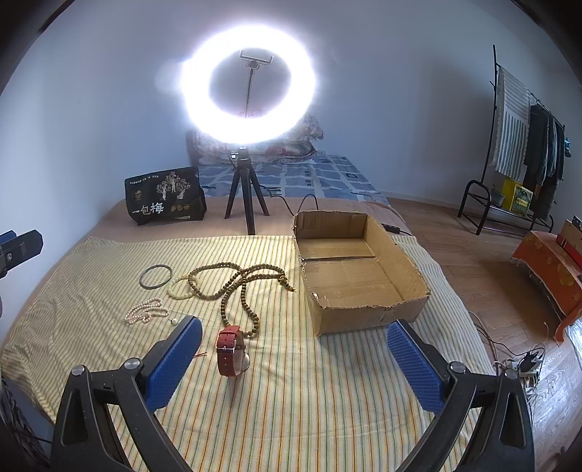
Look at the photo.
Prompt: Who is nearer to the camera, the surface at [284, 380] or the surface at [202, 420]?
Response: The surface at [202, 420]

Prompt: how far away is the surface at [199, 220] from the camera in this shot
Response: About 0.565 m

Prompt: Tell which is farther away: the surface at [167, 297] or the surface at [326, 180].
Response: The surface at [326, 180]

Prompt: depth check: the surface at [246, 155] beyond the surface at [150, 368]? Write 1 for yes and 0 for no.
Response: 1

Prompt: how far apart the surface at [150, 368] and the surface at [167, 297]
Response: About 0.308 m

